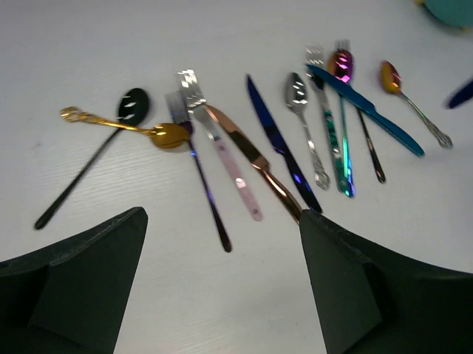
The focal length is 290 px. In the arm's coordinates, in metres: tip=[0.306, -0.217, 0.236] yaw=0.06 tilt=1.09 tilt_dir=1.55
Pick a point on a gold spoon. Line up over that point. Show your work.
Gold spoon: at (166, 136)
Going straight down, the gripper lands at: (201, 229)
Error right in the image ~ -0.046 m
Error up in the image ~ 0.112 m
Image right, in the arm's axes = (cos(yaw), sin(yaw)) = (cos(0.06), sin(0.06)) = (0.998, 0.060)
Image up, in the arm's axes = (-sin(yaw), cos(yaw)) = (-0.060, 0.998)
Move = error right * image right + error up * image up = -0.046 * (0.998, 0.060) + 0.112 * (-0.060, 0.998) = (-0.053, 0.109) m
Target = tip + move = (0.306, -0.217) + (-0.053, 0.109) = (0.253, -0.108) m
Distance to move = sqrt((-0.053)**2 + 0.109**2) = 0.121 m
Lined up before moving (within 0.02 m)? 0.121 >= 0.02, so no
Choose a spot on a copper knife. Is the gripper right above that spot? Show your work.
Copper knife: at (237, 136)
Going straight down, the gripper lands at: (201, 229)
Error right in the image ~ 0.043 m
Error up in the image ~ 0.122 m
Image right, in the arm's axes = (cos(yaw), sin(yaw)) = (cos(0.06), sin(0.06)) = (0.998, 0.060)
Image up, in the arm's axes = (-sin(yaw), cos(yaw)) = (-0.060, 0.998)
Move = error right * image right + error up * image up = 0.043 * (0.998, 0.060) + 0.122 * (-0.060, 0.998) = (0.036, 0.124) m
Target = tip + move = (0.306, -0.217) + (0.036, 0.124) = (0.342, -0.093) m
Distance to move = sqrt(0.036**2 + 0.124**2) = 0.129 m
Lined up (within 0.02 m)? 0.129 >= 0.02, so no
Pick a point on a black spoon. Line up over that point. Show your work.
Black spoon: at (134, 107)
Going straight down, the gripper lands at: (201, 229)
Error right in the image ~ -0.087 m
Error up in the image ~ 0.146 m
Image right, in the arm's axes = (cos(yaw), sin(yaw)) = (cos(0.06), sin(0.06)) = (0.998, 0.060)
Image up, in the arm's axes = (-sin(yaw), cos(yaw)) = (-0.060, 0.998)
Move = error right * image right + error up * image up = -0.087 * (0.998, 0.060) + 0.146 * (-0.060, 0.998) = (-0.096, 0.140) m
Target = tip + move = (0.306, -0.217) + (-0.096, 0.140) = (0.210, -0.077) m
Distance to move = sqrt((-0.096)**2 + 0.140**2) = 0.170 m
Lined up before moving (within 0.02 m)? 0.170 >= 0.02, so no
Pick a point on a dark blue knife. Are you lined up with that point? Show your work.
Dark blue knife: at (271, 130)
Going straight down, the gripper lands at: (201, 229)
Error right in the image ~ 0.090 m
Error up in the image ~ 0.132 m
Image right, in the arm's axes = (cos(yaw), sin(yaw)) = (cos(0.06), sin(0.06)) = (0.998, 0.060)
Image up, in the arm's axes = (-sin(yaw), cos(yaw)) = (-0.060, 0.998)
Move = error right * image right + error up * image up = 0.090 * (0.998, 0.060) + 0.132 * (-0.060, 0.998) = (0.082, 0.137) m
Target = tip + move = (0.306, -0.217) + (0.082, 0.137) = (0.388, -0.080) m
Distance to move = sqrt(0.082**2 + 0.137**2) = 0.160 m
Lined up (within 0.02 m)? 0.160 >= 0.02, so no
